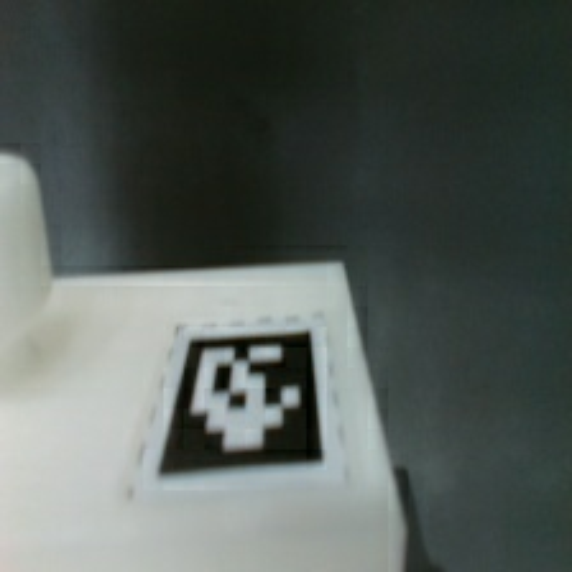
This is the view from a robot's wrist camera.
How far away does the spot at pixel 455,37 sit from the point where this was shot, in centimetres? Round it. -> 13 centimetres.
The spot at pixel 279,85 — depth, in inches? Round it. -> 5 inches.
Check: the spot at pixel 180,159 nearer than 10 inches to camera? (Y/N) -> Y.
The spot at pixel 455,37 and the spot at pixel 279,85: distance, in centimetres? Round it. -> 6 centimetres.
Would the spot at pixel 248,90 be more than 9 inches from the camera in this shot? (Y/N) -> N.
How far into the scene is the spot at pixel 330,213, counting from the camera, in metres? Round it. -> 0.14 metres.
